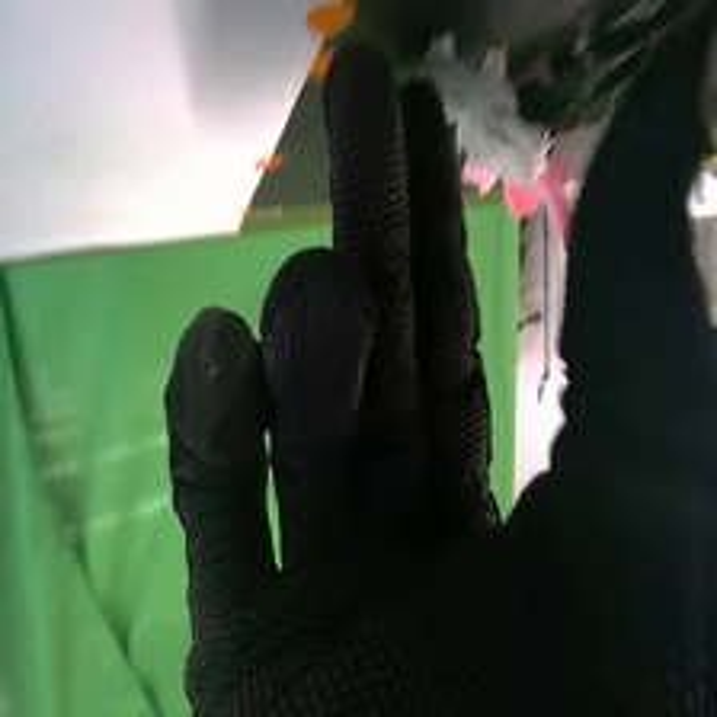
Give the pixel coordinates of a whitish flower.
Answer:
(488, 120)

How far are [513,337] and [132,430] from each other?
1.39m

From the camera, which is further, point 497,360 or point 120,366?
point 497,360

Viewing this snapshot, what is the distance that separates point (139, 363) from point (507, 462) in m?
1.38

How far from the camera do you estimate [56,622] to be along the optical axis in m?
1.07

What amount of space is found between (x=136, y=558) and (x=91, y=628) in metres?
0.17

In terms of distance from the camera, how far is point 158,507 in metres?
1.14

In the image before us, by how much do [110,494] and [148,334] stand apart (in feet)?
0.99

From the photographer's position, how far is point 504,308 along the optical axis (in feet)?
4.79

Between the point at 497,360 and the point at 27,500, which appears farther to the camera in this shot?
the point at 497,360

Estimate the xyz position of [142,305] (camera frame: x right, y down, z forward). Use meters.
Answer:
(-0.647, -0.084, 1.059)

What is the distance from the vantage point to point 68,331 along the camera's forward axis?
39.77 inches

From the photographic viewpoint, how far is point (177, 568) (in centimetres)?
118.1

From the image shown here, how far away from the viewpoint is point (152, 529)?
114.0 centimetres

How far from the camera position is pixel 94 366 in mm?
1038

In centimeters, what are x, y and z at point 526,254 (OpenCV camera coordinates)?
(126.6, -44.1, 277.4)

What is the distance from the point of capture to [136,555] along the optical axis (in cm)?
113.3
